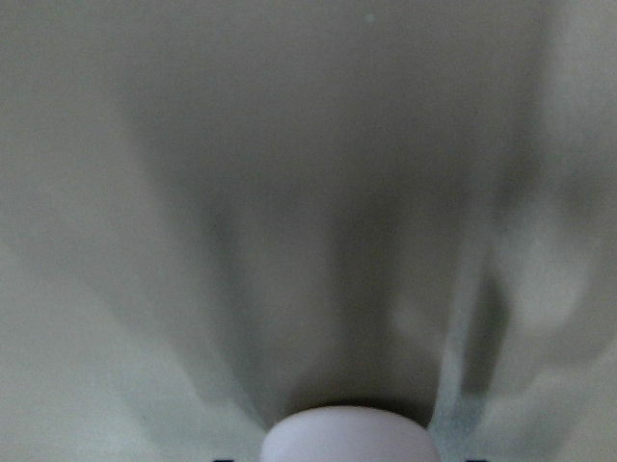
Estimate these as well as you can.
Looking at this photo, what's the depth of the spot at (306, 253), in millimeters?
100 millimeters.
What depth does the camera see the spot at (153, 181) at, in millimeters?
90 millimeters.
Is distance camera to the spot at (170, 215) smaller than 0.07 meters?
No.
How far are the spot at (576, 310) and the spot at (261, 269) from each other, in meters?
0.076 meters.
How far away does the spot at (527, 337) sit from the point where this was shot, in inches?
4.5 inches.
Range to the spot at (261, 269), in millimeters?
104 millimeters.
